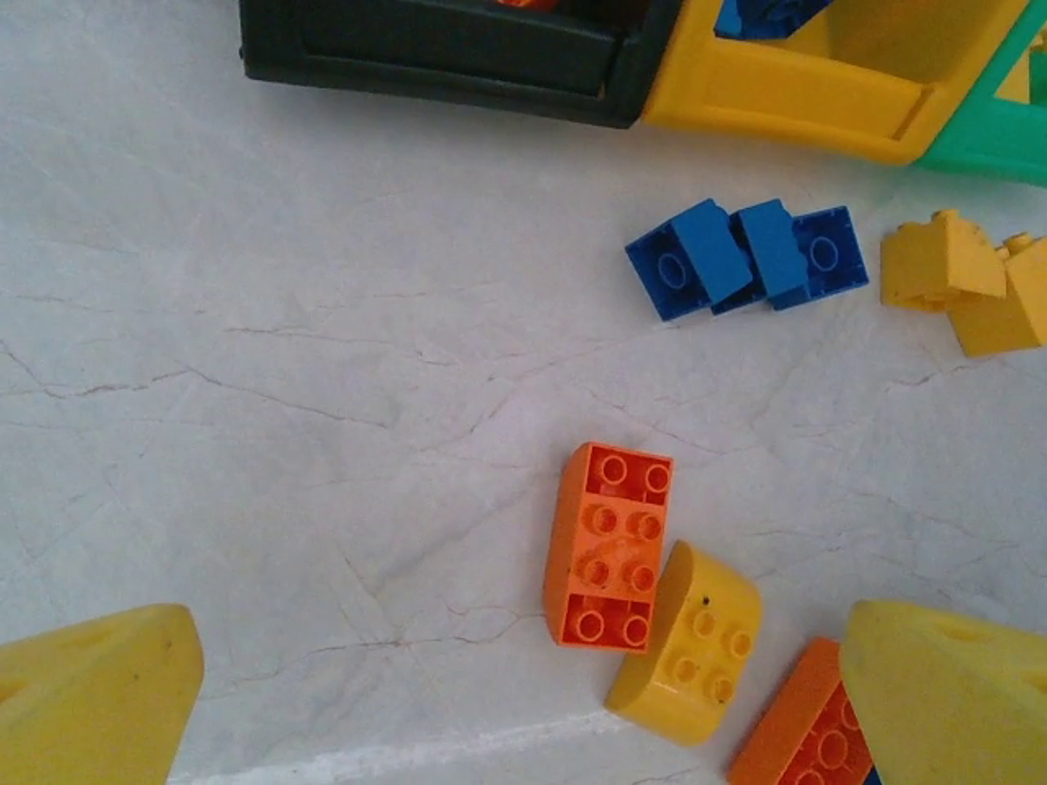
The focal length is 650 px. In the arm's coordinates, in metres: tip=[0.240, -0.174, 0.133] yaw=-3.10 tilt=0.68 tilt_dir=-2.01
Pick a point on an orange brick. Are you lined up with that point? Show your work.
Orange brick: at (612, 545)
Spot straight below the gripper: (386, 556)
Error right in the picture ≈ 0.067 m
Error up in the picture ≈ 0.002 m
Picture right, in the arm's axes = (cos(yaw), sin(yaw)) = (cos(-3.10), sin(-3.10)) = (-0.999, -0.042)
Picture up, in the arm's axes = (-sin(yaw), cos(yaw)) = (0.042, -0.999)
Move = error right × picture right + error up × picture up = 0.067 × (-0.999, -0.042) + 0.002 × (0.042, -0.999) = (-0.067, -0.005) m
Goal = tip + move = (0.240, -0.174) + (-0.067, -0.005) = (0.173, -0.179) m
Distance to move = √((-0.067)² + (-0.005)²) = 0.067 m
Lined up (within 0.02 m)? 0.067 ≥ 0.02, so no
